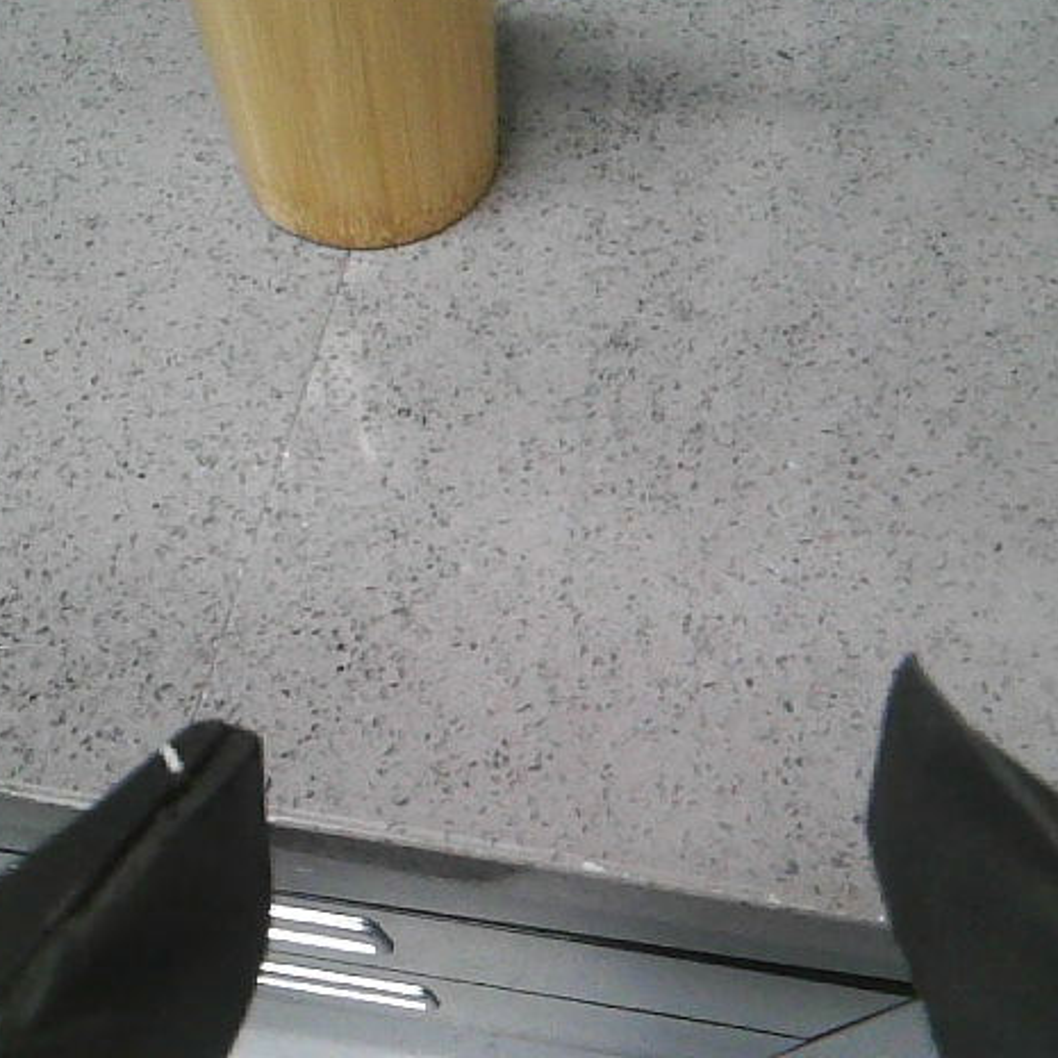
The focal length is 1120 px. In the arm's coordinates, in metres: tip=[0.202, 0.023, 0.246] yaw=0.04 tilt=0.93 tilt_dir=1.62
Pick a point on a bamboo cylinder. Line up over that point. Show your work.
Bamboo cylinder: at (353, 69)
Where the gripper would land: (586, 998)
Offset right in the picture ≈ -0.050 m
Offset up in the picture ≈ 0.204 m
Picture right, in the arm's axes = (cos(yaw), sin(yaw)) = (cos(0.04), sin(0.04)) = (0.999, 0.040)
Picture up, in the arm's axes = (-sin(yaw), cos(yaw)) = (-0.040, 0.999)
Move = offset right * picture right + offset up * picture up = -0.050 * (0.999, 0.040) + 0.204 * (-0.040, 0.999) = (-0.058, 0.202) m
New position = tip + move = (0.202, 0.023) + (-0.058, 0.202) = (0.144, 0.225) m
Length of the move = sqrt((-0.058)^2 + 0.202^2) = 0.210 m
Lined up already (within 0.02 m)? 0.210 >= 0.02, so no
